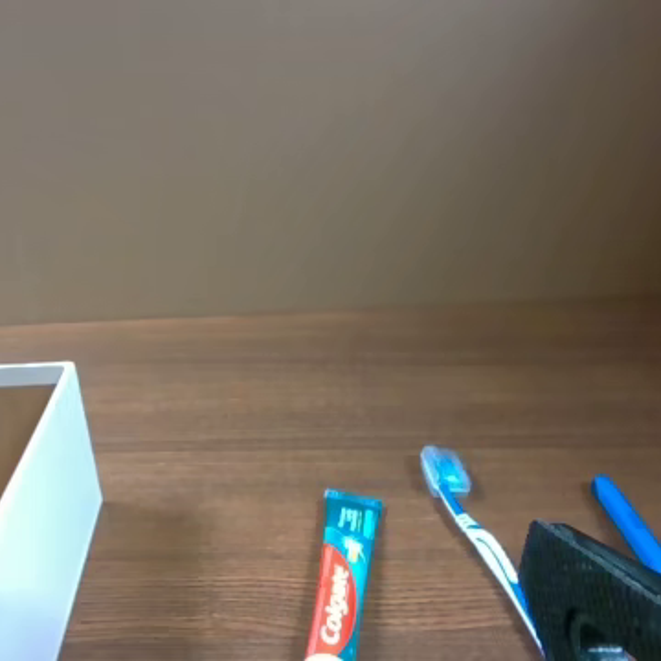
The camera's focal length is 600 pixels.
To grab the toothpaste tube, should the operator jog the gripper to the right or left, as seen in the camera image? right
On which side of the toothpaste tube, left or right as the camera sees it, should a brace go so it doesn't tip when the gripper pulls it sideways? left
